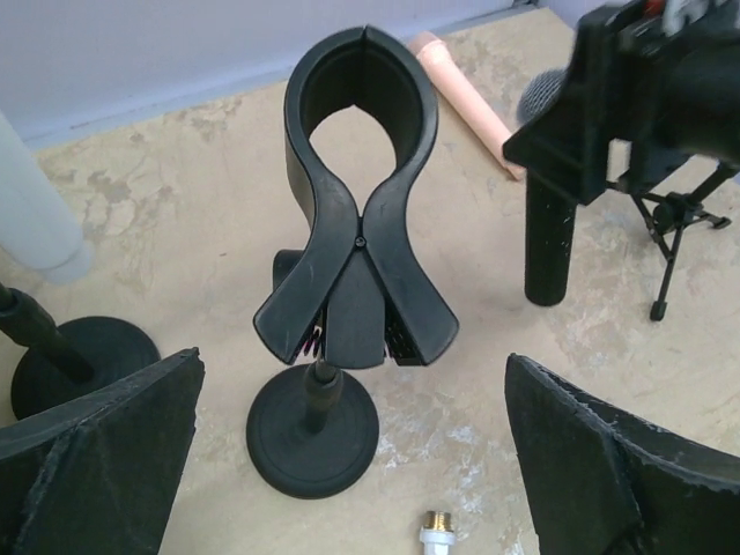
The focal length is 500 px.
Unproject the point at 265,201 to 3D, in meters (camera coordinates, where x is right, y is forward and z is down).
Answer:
(-0.110, 0.525, -0.079)

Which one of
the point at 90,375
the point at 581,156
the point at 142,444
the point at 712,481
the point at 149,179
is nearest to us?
the point at 712,481

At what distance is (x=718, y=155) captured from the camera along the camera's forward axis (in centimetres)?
22.8

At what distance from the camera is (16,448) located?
0.253 feet

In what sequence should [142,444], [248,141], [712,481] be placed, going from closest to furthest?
[712,481]
[142,444]
[248,141]

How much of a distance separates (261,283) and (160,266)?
96mm

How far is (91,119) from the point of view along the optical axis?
548 mm

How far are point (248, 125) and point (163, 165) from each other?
0.349ft

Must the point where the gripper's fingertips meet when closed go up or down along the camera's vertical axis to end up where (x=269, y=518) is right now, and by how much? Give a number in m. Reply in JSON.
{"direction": "down", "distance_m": 0.161}

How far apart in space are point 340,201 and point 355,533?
0.336 meters

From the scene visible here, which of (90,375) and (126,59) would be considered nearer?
(90,375)

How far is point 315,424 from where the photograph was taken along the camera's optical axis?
1.261 feet

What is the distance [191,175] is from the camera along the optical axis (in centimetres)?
52.7

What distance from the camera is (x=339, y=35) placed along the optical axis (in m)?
0.143

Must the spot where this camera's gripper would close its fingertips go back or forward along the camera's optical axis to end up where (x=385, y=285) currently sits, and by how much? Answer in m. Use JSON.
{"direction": "back", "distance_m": 0.019}

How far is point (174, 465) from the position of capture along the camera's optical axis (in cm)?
12.5

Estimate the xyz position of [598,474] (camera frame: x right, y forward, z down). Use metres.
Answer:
(0.040, 0.086, 0.035)

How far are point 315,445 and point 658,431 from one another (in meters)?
0.342

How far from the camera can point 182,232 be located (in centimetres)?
49.2

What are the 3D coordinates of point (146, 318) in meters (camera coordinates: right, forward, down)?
(-0.199, 0.445, 0.036)

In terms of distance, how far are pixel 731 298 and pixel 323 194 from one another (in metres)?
0.603

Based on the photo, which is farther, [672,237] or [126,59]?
[672,237]

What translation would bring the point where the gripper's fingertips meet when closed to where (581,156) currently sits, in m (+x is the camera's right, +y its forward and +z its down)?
(0.123, 0.128, -0.094)

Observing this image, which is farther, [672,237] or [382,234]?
[672,237]

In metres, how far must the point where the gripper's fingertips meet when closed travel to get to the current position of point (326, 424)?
0.277

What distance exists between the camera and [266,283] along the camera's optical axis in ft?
1.567

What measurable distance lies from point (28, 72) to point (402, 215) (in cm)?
52.2
